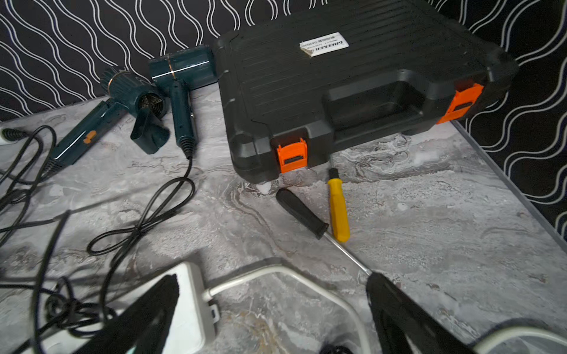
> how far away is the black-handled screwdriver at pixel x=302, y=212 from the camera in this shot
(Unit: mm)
approx. 242 millimetres
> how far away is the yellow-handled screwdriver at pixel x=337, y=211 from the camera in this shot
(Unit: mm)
approx. 239 millimetres
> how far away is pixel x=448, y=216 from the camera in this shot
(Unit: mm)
approx. 237 millimetres
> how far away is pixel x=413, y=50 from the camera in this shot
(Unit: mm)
approx. 280 millimetres
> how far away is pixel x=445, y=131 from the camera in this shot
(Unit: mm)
approx. 300 millimetres
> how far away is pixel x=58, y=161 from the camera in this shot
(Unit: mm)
approx. 337 millimetres
